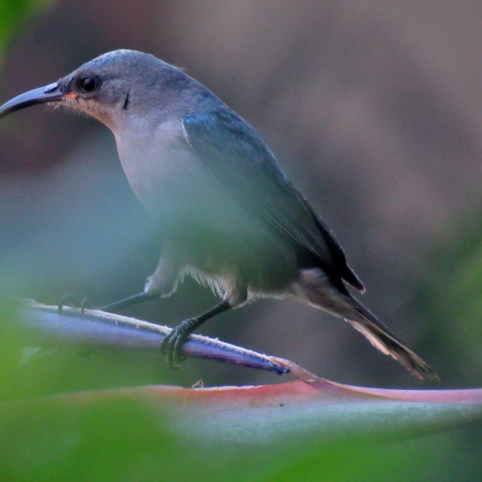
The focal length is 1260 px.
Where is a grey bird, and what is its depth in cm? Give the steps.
Pixel: (213, 197)
Edge pixels: (78, 68), (435, 377)
Span in the image = √((435 − 78)² + (377 − 68)²) = 472 px
Physical span ≈ 11.3 cm
Depth = focal length × physical span / span in the image = 1260 × 11.3 / 472 = 30.2 cm
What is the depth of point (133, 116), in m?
0.303
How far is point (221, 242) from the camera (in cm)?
30.0
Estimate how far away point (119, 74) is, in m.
0.305
